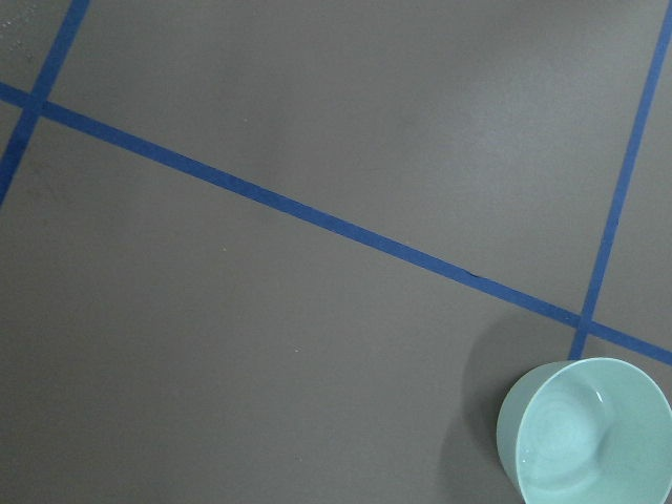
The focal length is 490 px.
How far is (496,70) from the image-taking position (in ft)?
1.156

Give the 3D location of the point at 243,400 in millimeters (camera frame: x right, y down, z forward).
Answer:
(-60, 95, 315)

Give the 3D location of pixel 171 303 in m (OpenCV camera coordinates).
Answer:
(-0.104, 0.032, 0.309)

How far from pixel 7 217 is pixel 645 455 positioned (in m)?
0.443

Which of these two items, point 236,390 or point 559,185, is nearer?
point 236,390

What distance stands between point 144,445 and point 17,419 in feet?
0.248

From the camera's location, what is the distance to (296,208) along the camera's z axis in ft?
1.066

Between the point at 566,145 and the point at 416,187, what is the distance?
0.398ft

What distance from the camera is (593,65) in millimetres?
367

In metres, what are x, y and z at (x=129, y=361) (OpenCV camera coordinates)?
(-0.129, 0.067, 0.304)

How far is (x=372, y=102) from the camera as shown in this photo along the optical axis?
33.6 cm

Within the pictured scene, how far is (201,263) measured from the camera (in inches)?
12.33

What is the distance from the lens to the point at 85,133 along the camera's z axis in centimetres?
30.3

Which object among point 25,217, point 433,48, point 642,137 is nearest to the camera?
point 25,217

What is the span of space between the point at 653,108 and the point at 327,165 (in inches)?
10.25

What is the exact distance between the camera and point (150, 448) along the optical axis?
304 mm

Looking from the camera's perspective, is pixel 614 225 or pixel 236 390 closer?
pixel 236 390

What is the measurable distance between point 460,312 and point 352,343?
0.263 ft

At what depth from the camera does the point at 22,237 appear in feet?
0.969

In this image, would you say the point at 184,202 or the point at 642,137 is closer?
the point at 184,202

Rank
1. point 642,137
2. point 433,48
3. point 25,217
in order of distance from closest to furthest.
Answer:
point 25,217
point 433,48
point 642,137

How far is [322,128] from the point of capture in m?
0.329

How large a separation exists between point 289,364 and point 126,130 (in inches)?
7.18
